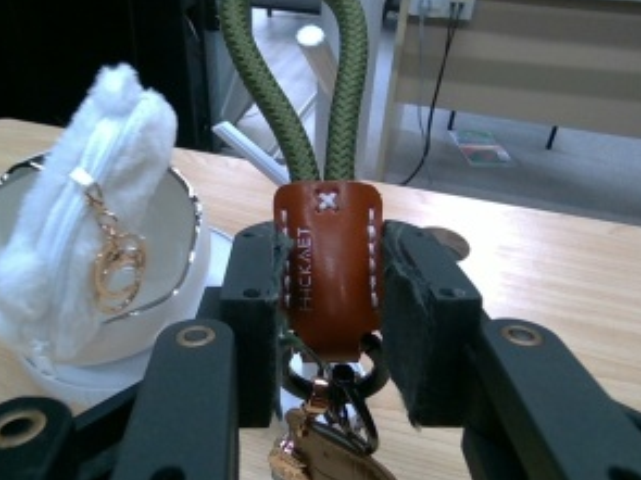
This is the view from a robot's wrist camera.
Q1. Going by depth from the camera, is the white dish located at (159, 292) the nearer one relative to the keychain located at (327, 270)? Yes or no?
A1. no

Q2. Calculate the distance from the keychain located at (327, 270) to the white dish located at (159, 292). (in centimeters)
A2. Somewhere around 17.7 cm.

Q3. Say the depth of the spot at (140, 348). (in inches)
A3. Maybe 10.0 in.

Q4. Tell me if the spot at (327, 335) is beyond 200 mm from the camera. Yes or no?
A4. no

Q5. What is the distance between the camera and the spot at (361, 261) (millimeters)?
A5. Approximately 95 mm.

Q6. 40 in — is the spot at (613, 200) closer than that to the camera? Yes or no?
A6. no

